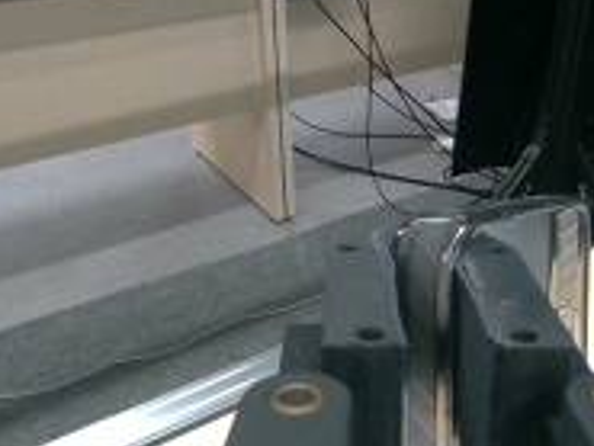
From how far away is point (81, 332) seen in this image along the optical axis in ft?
5.10

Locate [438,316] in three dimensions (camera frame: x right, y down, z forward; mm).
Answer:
(20, 13, 96)

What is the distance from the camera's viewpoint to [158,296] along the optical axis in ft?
5.41

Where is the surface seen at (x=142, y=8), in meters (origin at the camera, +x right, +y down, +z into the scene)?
(-0.310, -0.438, 1.464)

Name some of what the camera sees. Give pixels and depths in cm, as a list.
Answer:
- thin case (553, 255): 11.6 cm

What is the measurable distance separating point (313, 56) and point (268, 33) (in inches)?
5.44

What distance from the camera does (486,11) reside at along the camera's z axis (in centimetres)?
140.5

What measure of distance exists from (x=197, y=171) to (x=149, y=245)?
409 mm

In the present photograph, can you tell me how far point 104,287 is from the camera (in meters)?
1.70

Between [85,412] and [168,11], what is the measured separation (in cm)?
82.4

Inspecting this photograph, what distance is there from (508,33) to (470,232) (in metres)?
1.43

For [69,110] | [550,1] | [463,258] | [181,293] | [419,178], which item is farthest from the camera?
[419,178]

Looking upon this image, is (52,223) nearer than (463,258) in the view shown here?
No

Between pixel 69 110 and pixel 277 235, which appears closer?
pixel 69 110

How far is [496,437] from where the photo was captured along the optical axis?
2.93 inches

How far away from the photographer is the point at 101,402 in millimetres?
1374

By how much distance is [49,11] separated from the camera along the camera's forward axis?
139.1cm

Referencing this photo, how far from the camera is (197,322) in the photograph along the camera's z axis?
1.55 meters
